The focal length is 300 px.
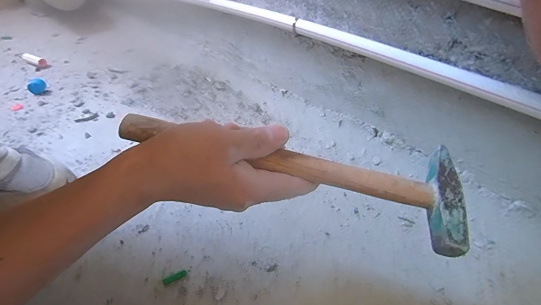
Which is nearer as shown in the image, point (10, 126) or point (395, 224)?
point (395, 224)

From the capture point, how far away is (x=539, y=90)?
292 mm

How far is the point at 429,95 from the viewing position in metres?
0.38

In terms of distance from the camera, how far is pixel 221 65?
65.6 centimetres

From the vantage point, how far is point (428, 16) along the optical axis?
0.33 metres

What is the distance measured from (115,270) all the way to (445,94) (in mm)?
438

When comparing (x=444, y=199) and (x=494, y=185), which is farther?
(x=494, y=185)

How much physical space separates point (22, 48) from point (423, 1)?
37.89 inches

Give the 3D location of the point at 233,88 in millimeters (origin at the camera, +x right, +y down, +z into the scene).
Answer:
(-78, -133, 635)

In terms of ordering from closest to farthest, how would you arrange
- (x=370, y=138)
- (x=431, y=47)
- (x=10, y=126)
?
(x=431, y=47), (x=370, y=138), (x=10, y=126)

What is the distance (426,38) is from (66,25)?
102.4 centimetres

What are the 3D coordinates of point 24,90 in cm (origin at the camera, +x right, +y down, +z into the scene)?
(-51.9, -13.1, 63.9)

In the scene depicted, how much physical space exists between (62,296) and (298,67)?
448mm

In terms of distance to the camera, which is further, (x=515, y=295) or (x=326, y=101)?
(x=326, y=101)

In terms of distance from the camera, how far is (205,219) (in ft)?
1.33

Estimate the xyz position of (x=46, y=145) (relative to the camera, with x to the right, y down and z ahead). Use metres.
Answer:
(-0.379, -0.012, 0.511)

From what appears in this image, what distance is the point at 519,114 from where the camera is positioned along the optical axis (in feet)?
1.04

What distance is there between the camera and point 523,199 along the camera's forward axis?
356mm

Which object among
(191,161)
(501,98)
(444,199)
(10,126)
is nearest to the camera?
(191,161)

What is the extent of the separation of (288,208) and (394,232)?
0.459ft

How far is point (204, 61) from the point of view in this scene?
68.9 cm

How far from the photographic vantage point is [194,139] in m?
0.23

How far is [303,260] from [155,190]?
0.21m
